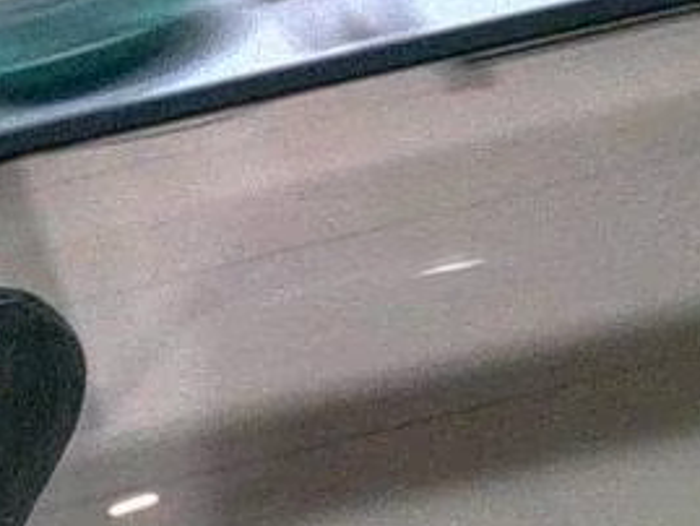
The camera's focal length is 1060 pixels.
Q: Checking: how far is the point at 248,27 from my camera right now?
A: 0.678 meters
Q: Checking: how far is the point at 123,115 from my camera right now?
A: 0.597 meters
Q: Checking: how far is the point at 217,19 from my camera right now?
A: 0.708 meters
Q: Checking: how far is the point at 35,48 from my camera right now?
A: 0.630 meters
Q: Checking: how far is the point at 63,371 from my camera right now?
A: 0.100 meters
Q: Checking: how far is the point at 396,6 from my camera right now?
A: 0.658 meters
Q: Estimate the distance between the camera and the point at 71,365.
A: 0.104 meters
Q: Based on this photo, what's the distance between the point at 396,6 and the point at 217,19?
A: 0.127 meters
